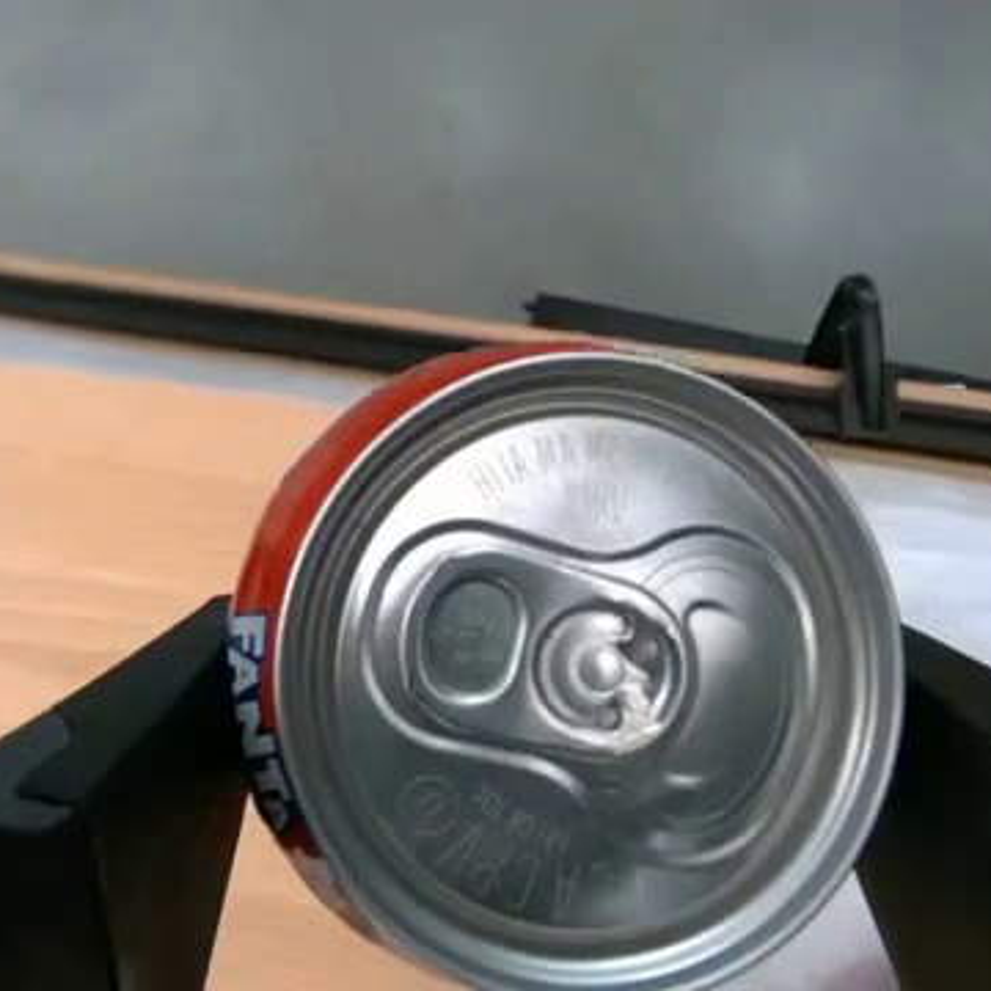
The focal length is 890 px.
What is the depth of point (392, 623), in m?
0.084
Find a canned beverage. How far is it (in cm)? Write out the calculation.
Pixel: (565, 637)
Endpoints: (232, 666), (898, 666)
Apparent size = 898 - 232 = 666 px
Physical size ~ 6.2 cm
Distance = focal length * physical size / apparent size = 890 * 6.2 / 666 = 8.3 cm
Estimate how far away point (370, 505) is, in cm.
8.5
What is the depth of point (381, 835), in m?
0.080
